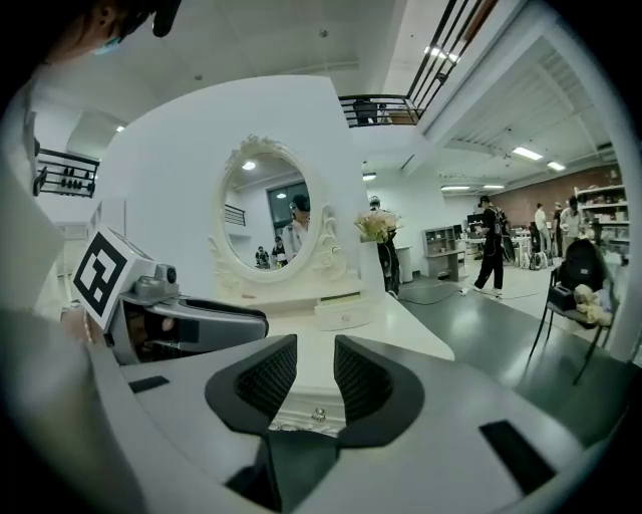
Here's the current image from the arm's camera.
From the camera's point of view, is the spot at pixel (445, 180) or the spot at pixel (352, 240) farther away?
The spot at pixel (445, 180), I'd say.
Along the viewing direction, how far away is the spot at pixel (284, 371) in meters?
Somewhere near 0.087 m.
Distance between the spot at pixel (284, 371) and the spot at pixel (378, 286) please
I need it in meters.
0.545 m or so.
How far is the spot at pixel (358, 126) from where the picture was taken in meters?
1.899 m.
